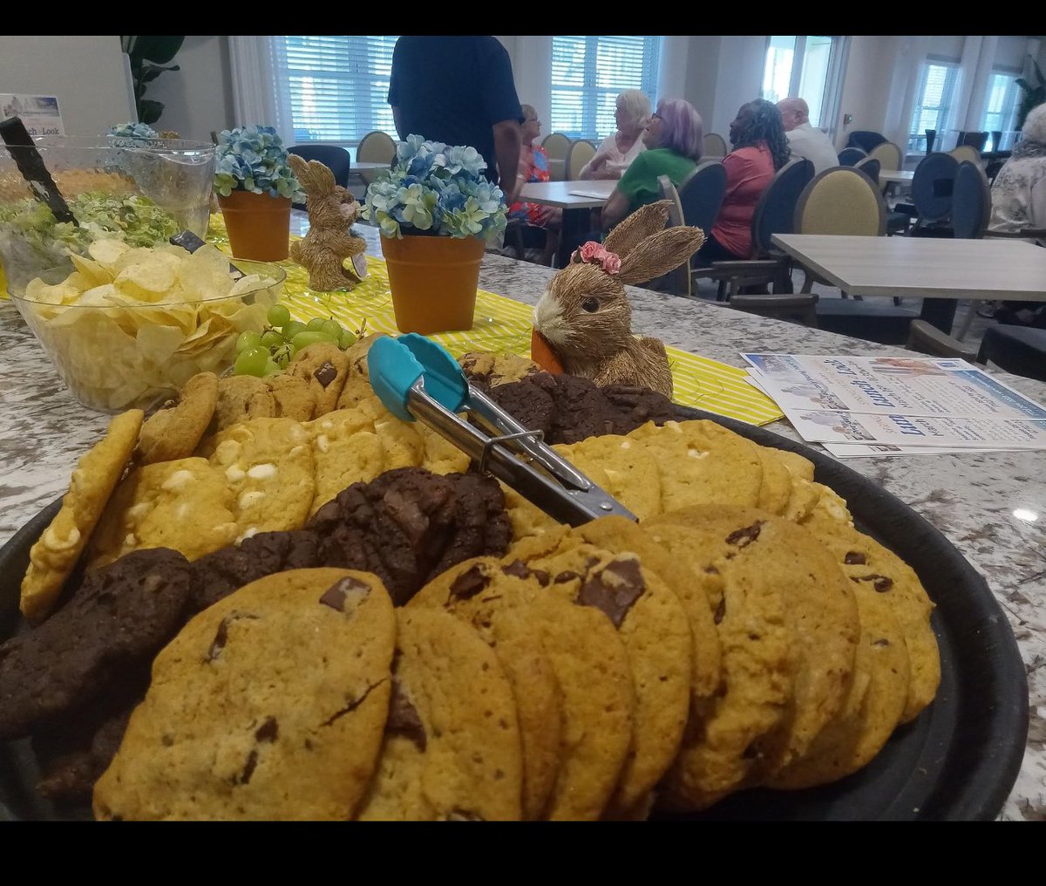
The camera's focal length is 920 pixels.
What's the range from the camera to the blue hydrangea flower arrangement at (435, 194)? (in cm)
It's about 118 centimeters away.
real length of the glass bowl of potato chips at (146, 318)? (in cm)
Around 27 centimeters, longest side.
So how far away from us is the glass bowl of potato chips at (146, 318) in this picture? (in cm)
It's roughly 96 centimeters from the lens.
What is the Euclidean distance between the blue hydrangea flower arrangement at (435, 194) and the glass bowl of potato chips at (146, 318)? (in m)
About 0.41 meters.
